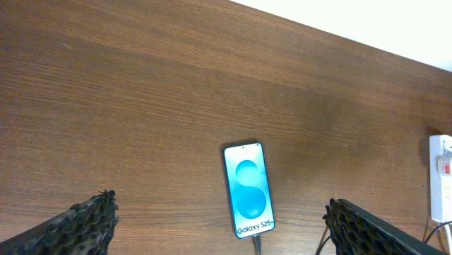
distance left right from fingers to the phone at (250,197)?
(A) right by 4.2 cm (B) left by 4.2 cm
A
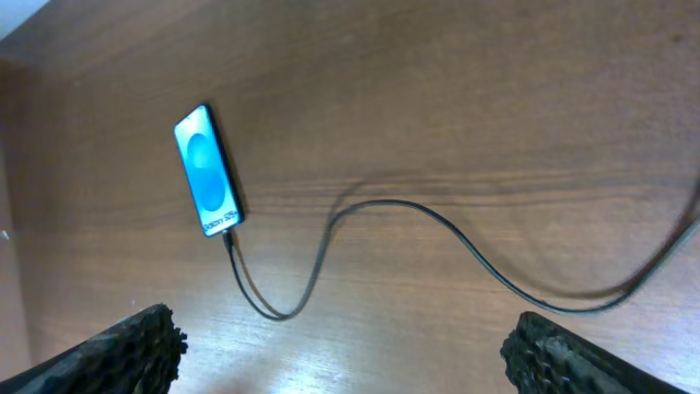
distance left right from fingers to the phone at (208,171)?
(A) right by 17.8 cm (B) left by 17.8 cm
B
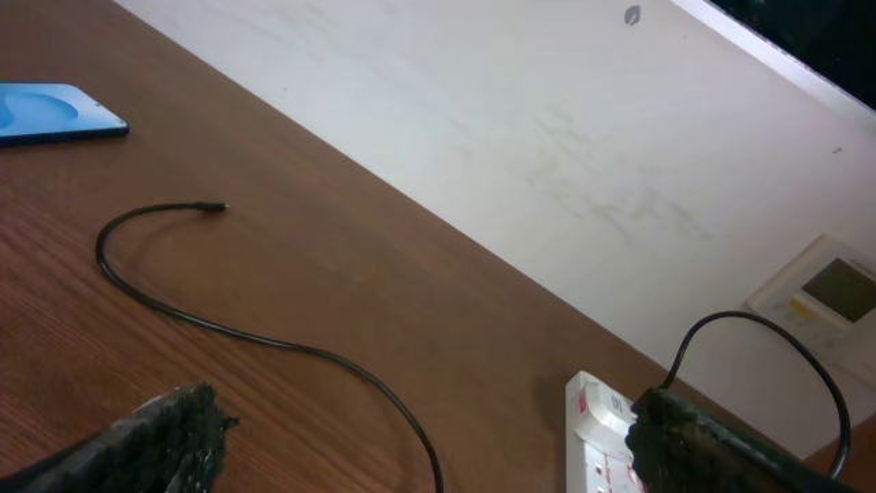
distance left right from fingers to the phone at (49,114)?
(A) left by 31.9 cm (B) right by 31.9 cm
A
